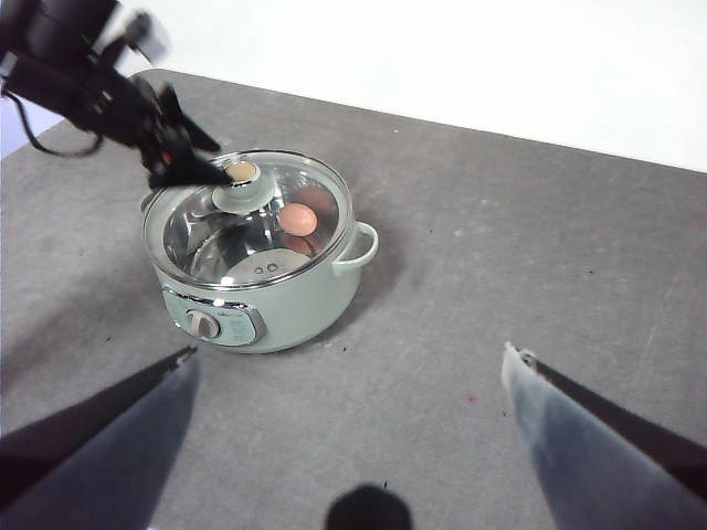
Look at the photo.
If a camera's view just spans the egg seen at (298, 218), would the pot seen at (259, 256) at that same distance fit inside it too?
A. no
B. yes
A
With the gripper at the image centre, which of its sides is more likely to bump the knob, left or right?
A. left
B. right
A
